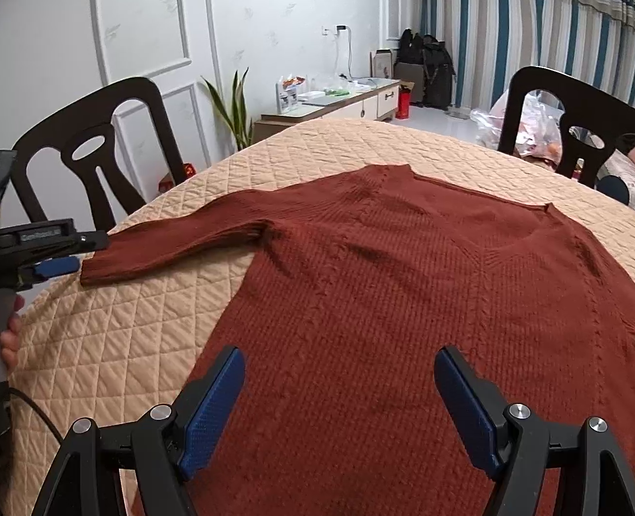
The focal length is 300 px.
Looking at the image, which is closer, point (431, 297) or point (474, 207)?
point (431, 297)

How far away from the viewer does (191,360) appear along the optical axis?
18.0 centimetres

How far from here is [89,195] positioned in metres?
0.494

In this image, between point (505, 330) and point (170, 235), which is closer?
point (505, 330)

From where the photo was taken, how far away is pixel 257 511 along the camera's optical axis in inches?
4.11

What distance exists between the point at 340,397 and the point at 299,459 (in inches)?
1.60

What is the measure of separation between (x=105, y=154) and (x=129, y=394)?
0.568m

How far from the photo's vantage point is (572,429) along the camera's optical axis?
0.051 metres

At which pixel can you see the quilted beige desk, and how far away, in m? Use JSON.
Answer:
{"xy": [134, 335], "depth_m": 0.197}

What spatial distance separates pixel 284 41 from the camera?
62.70 inches

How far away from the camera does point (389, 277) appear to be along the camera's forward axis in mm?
213

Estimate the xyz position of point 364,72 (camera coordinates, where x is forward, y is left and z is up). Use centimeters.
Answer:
(252.4, -42.5, 182.3)

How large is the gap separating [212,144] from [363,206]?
1.485 meters

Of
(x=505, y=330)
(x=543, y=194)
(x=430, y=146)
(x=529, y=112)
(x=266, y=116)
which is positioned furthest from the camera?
(x=266, y=116)

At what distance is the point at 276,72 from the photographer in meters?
1.662

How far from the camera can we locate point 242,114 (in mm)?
1484

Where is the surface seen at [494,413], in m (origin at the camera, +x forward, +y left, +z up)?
(0.064, -0.048, -0.042)

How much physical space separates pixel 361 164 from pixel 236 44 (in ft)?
4.990
